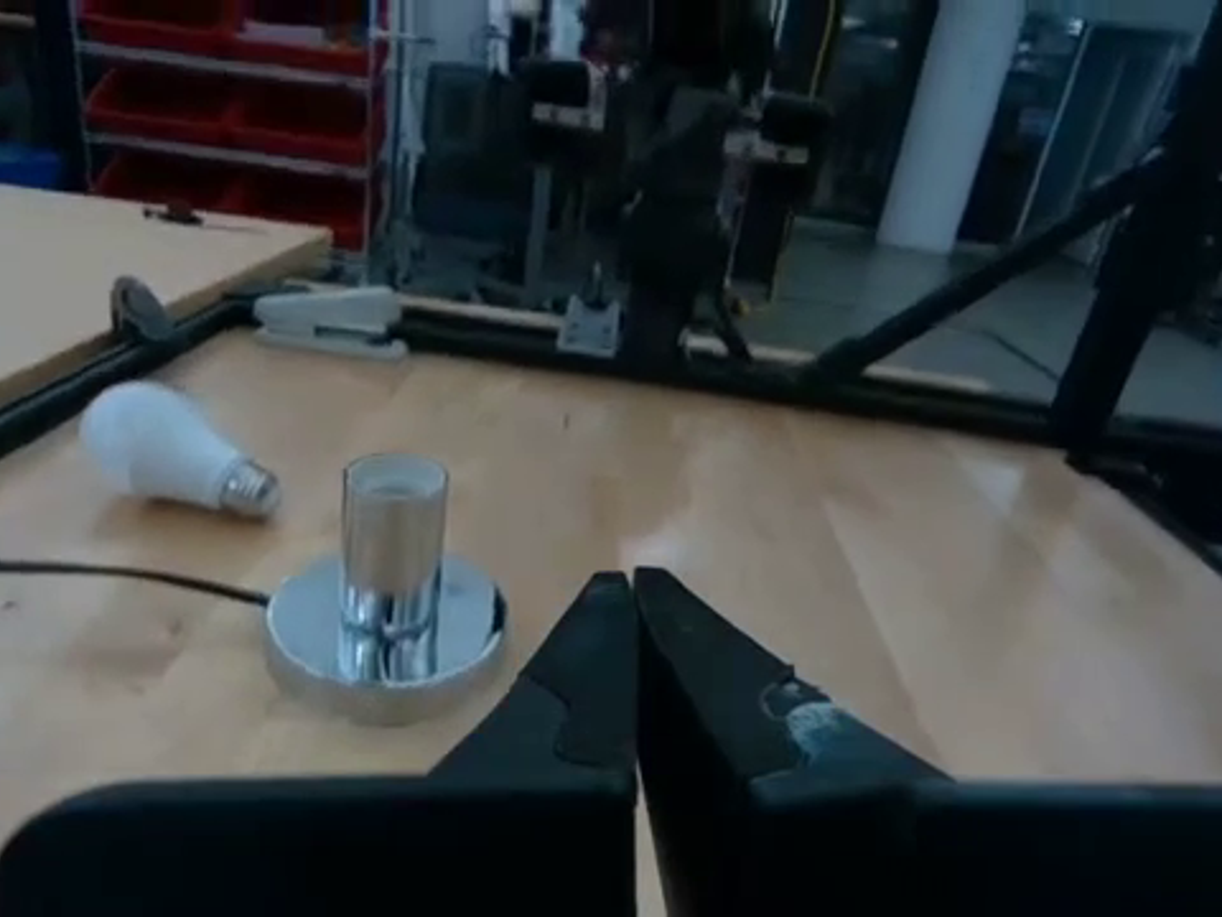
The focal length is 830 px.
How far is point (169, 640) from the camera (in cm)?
33.3
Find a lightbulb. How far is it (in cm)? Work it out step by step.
Location: (169, 447)
Endpoints: (79, 422), (267, 469)
Span in pixels = sqrt((267 - 79)**2 + (469 - 422)**2) = 194 px
Physical span ~ 9.5 cm
Depth = focal length * physical span / span in pixels = 830 * 9.5 / 194 = 40.6 cm
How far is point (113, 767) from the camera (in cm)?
27.1
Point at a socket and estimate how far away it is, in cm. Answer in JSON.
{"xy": [390, 597], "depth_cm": 31.3}
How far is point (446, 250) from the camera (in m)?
3.746
